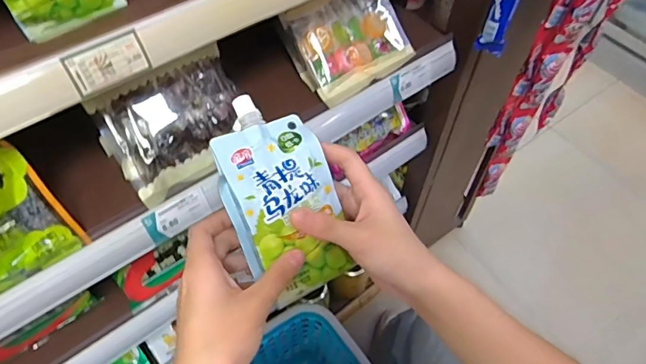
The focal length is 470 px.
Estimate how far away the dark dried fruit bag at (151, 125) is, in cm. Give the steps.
Opposite edges: (108, 154), (241, 90)
True size ≈ 15.7 cm
Size in the image = √((241 − 108)² + (154 − 90)²) = 148 px
Distance from the camera = focal length × true size / size in the image = 470 × 15.7 / 148 = 49.9 cm
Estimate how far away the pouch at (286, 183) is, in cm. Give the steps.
Opposite edges: (240, 95), (318, 286)
True size ≈ 16.6 cm
Size in the image = √((318 − 240)² + (286 − 95)²) = 206 px
Distance from the camera = focal length × true size / size in the image = 470 × 16.6 / 206 = 37.9 cm
